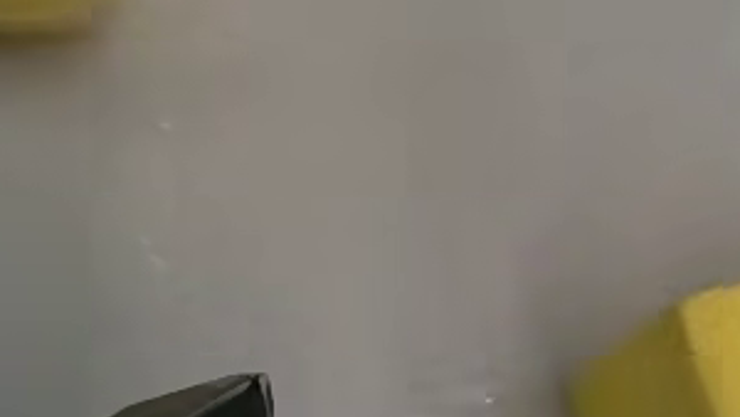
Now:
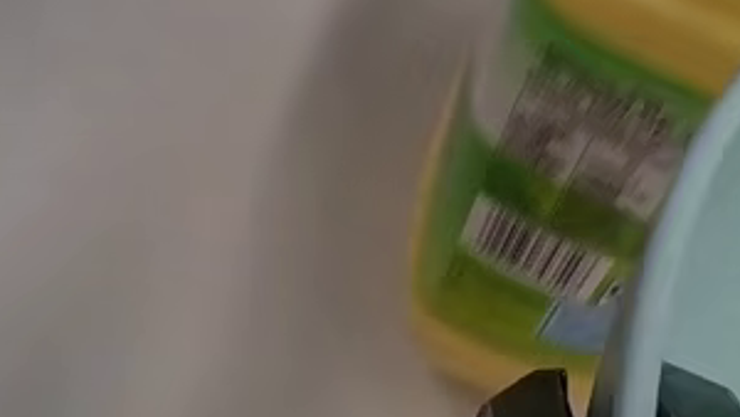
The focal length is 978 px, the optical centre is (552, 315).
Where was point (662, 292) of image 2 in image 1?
moved
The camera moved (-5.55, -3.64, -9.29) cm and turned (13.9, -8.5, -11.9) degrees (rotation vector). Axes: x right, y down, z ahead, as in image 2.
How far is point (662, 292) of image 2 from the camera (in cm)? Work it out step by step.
Match in image 1: it moved, so can't triangulate
Depth ≈ 7.6 cm
